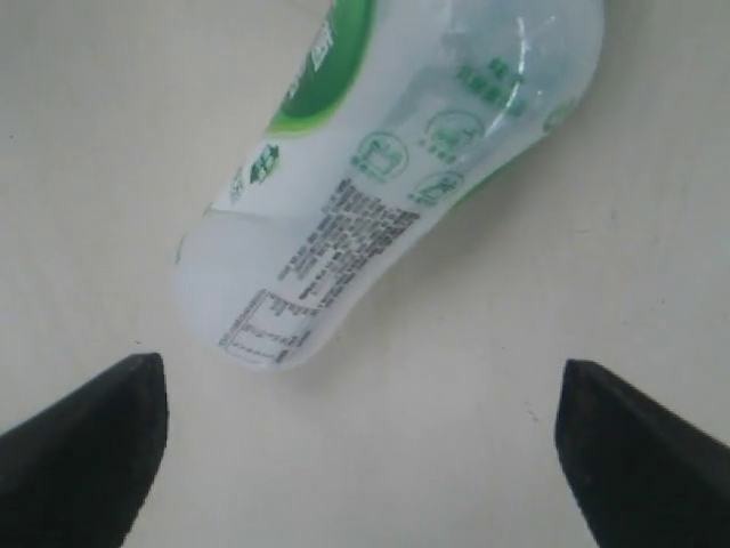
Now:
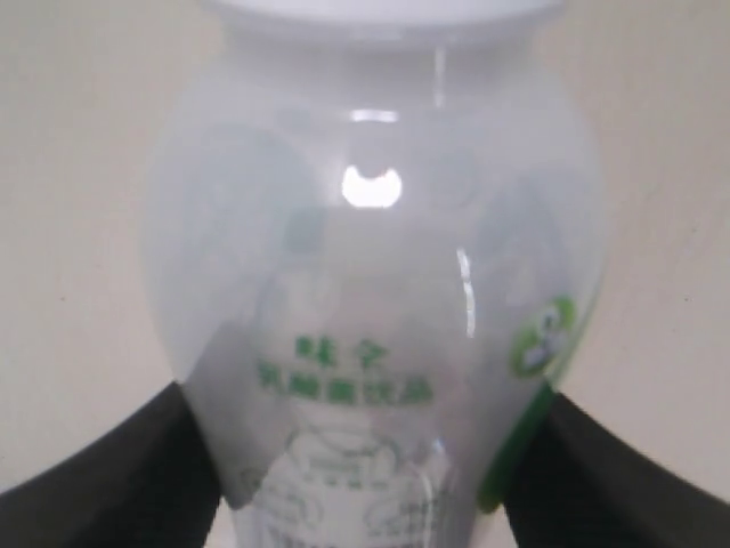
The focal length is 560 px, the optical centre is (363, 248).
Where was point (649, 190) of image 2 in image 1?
[619, 206]
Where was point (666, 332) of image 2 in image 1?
[657, 331]
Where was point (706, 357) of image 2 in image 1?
[695, 352]
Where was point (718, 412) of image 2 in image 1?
[716, 406]
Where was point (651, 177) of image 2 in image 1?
[619, 196]
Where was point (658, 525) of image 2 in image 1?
on the gripper
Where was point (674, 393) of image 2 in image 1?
[675, 389]
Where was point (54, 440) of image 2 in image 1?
hidden
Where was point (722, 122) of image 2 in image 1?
[665, 149]
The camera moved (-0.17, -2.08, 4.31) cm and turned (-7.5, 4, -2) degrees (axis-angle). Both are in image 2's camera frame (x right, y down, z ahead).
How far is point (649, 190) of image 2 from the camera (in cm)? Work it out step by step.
Same point in image 1: (619, 206)
Lens distortion: small
With the camera's turn undone = (619, 206) rotated by (7.5, -4, 2) degrees = (580, 142)
Disparity in x = 580 - 649 = -69 px
Pixels from centre = 580 - 363 = 217 px
Depth = (focal length · move right - pixels from centre · move ahead) / disparity = (560 · (-0.17) - 217 · 4.31) / (-69) = (-95.2 - 935.27) / (-69) = -1030.47 / (-69) = 14.9 cm
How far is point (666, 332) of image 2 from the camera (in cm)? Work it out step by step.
Same point in image 1: (657, 331)
Lens distortion: small
With the camera's turn undone = (657, 331) rotated by (7.5, -4, 2) degrees = (604, 265)
Disparity in y = 265 - 332 = -67 px
Pixels from centre = 265 - 248 = 17 px
Depth = (focal length · move down - pixels from centre · move ahead) / disparity = (560 · (-2.08) - 17 · 4.31) / (-67) = (-1164.8 - 73.27) / (-67) = -1238.07 / (-67) = 18.5 cm
